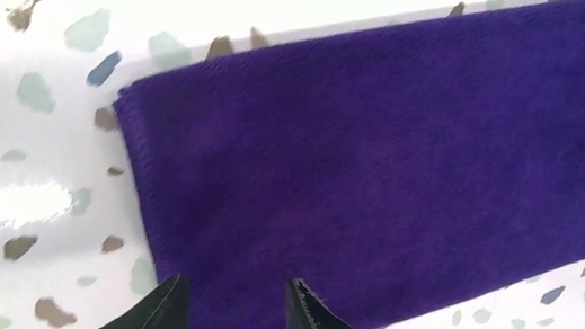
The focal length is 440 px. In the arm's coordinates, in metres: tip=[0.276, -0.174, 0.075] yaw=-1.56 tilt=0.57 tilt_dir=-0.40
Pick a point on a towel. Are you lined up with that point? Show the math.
Towel: at (418, 167)
Going straight down, the gripper lands at: (208, 226)
Offset right in the picture ≈ 0.108 m
Offset up in the picture ≈ 0.022 m
Picture right, in the arm's axes = (cos(yaw), sin(yaw)) = (cos(-1.56), sin(-1.56)) = (0.011, -1.000)
Picture up, in the arm's axes = (-sin(yaw), cos(yaw)) = (1.000, 0.011)
Move = offset right × picture right + offset up × picture up = 0.108 × (0.011, -1.000) + 0.022 × (1.000, 0.011) = (0.023, -0.108) m
Target = tip + move = (0.276, -0.174) + (0.023, -0.108) = (0.299, -0.282) m
Length of the move = √(0.023² + (-0.108)²) = 0.110 m
Lined up (within 0.02 m)? 0.110 ≥ 0.02, so no
